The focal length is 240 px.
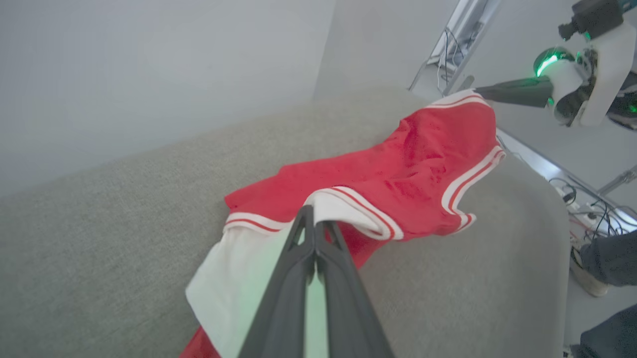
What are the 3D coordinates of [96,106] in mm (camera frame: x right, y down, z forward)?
(-309, -92, 329)

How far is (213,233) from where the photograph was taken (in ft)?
0.72

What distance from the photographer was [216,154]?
0.975 feet

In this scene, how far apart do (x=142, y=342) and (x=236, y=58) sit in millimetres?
439

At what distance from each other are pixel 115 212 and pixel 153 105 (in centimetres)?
23.4

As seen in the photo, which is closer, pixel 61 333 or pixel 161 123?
pixel 61 333

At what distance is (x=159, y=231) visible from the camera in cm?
21.3

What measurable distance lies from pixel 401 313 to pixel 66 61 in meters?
0.46

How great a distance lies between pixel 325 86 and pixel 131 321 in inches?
25.40

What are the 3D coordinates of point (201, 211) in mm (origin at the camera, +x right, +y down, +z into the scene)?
(-112, 38, 235)

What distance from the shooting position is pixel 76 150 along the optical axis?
13.43 inches

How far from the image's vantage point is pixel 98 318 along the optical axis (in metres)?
0.16

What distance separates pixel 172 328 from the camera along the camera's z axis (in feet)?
0.55

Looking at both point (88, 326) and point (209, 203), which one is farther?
point (209, 203)

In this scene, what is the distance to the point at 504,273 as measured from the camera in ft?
0.90

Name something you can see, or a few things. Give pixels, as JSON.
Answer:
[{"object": "garment", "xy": [398, 169]}]

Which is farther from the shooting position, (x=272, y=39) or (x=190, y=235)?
(x=272, y=39)

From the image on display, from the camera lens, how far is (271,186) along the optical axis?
24.7cm
